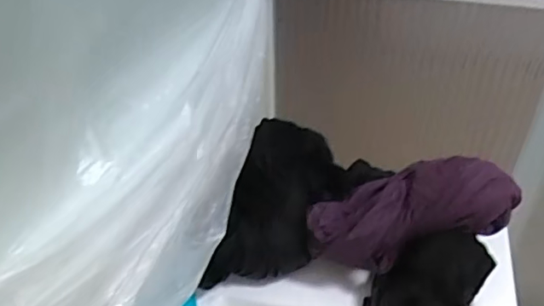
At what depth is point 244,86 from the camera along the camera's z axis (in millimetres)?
447

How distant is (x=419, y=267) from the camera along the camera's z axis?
2.127ft

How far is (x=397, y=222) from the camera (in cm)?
63.3

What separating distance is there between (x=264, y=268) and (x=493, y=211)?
281mm

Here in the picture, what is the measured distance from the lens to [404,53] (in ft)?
3.455

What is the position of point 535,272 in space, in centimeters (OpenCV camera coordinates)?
(58.6, 26.5, 121.2)

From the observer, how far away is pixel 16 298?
22.4 centimetres

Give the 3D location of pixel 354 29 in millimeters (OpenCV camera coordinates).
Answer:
(153, -230, 1004)

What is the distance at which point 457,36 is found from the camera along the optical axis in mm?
1033

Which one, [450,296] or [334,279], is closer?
[450,296]

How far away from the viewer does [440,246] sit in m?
0.647

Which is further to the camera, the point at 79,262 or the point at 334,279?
the point at 334,279

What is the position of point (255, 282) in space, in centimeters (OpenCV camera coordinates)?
(-2.1, 16.6, 70.8)

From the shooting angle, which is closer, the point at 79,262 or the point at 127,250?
the point at 79,262

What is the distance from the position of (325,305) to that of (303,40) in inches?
20.13

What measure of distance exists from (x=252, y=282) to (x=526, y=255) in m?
0.765

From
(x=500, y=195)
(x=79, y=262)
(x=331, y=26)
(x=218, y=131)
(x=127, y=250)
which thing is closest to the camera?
(x=79, y=262)

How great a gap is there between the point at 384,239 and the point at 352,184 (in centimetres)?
9.6

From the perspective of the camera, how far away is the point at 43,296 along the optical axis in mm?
239

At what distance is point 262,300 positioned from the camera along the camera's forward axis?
70.0cm

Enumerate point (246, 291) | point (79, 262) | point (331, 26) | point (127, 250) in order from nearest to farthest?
point (79, 262), point (127, 250), point (246, 291), point (331, 26)

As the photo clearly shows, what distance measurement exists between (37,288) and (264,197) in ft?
1.542

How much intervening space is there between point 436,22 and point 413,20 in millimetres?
44
